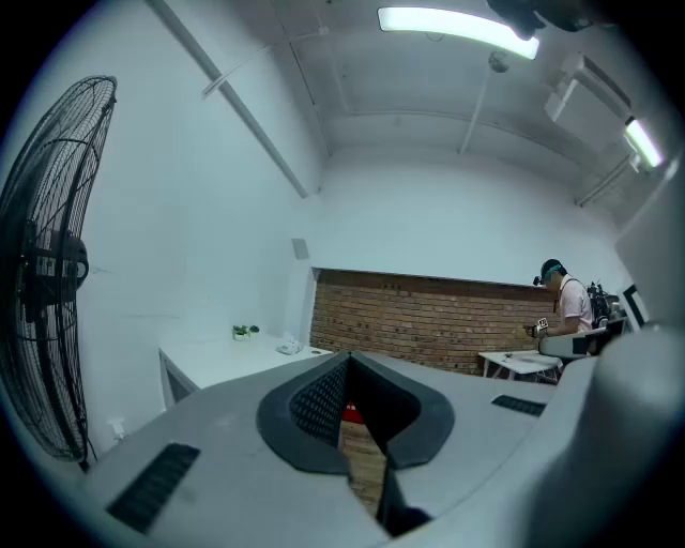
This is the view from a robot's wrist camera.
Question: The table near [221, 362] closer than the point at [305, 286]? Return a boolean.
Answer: true

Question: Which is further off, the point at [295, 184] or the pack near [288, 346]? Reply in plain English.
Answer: The point at [295, 184] is further.

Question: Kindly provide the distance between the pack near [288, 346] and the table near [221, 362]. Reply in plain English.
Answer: About 37.6cm, straight-line.

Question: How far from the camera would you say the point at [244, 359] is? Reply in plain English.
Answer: The camera is 65.5cm from the point at [244, 359].

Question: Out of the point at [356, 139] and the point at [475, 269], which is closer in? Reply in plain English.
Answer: The point at [475, 269] is closer to the camera.

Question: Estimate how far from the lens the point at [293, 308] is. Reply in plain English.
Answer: About 143.7cm.

